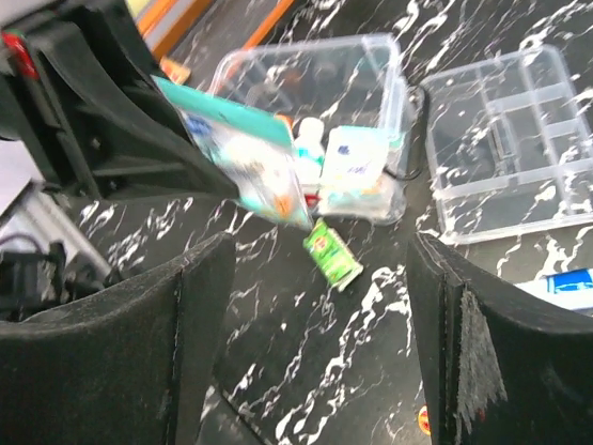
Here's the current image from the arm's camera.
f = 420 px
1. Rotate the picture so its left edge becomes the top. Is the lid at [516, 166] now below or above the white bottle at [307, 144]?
below
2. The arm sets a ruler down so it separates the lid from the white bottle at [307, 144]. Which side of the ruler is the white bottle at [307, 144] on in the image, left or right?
left
